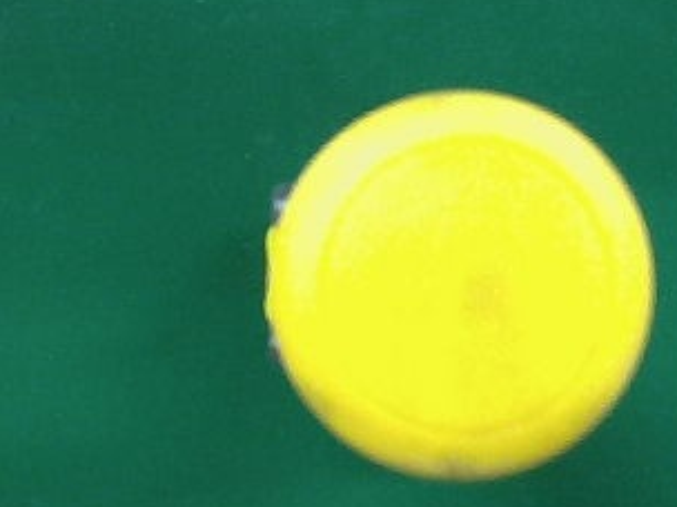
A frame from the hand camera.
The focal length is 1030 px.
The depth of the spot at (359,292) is 13.6 cm.
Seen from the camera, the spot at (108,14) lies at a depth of 17.1 cm.
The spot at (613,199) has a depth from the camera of 14.1 cm.
